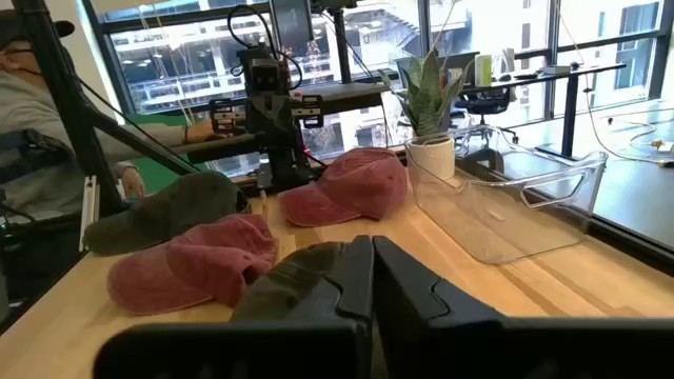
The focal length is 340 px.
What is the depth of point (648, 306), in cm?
31.2
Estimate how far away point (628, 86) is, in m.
3.721
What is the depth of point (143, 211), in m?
0.578
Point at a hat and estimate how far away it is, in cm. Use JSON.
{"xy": [359, 190], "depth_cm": 56.9}
